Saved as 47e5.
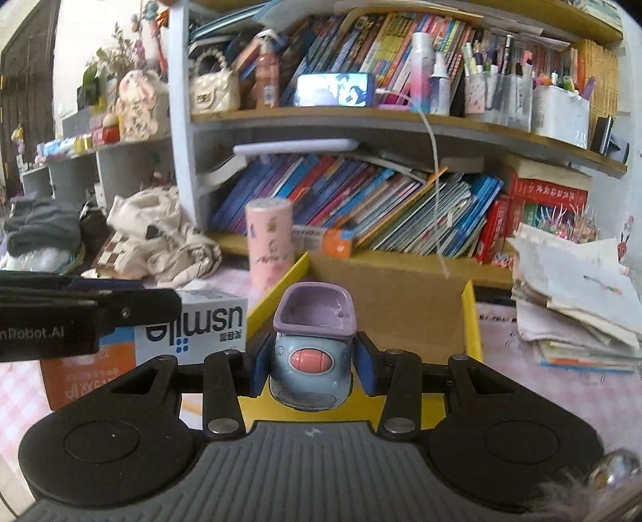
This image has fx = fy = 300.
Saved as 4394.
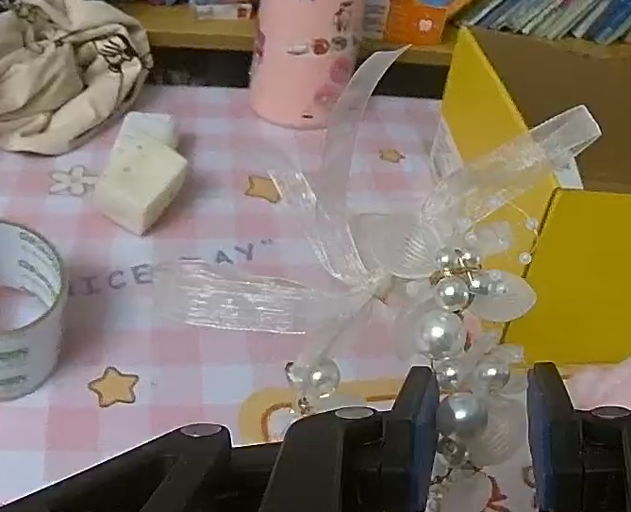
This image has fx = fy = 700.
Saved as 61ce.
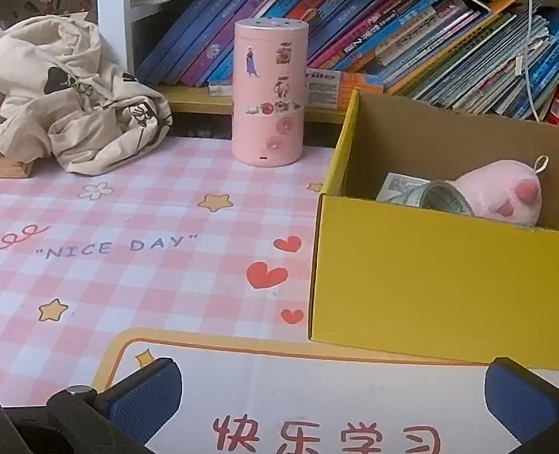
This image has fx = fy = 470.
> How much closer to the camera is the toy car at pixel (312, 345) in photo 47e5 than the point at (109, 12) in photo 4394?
42.1cm
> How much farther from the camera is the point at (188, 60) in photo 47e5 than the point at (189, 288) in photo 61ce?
10.8cm
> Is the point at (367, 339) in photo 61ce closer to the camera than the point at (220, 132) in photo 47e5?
yes
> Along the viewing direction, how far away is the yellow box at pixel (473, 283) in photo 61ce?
27.1cm
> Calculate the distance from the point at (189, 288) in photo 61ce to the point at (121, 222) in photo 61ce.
12.6cm
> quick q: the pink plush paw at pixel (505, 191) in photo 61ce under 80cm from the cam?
yes
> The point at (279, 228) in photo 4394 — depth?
46.6cm
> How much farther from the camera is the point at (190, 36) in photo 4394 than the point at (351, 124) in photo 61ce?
22.8cm
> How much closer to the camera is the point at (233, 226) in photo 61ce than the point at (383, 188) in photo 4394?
6.9cm
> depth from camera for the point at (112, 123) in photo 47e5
65.1cm
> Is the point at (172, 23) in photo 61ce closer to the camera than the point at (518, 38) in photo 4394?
no
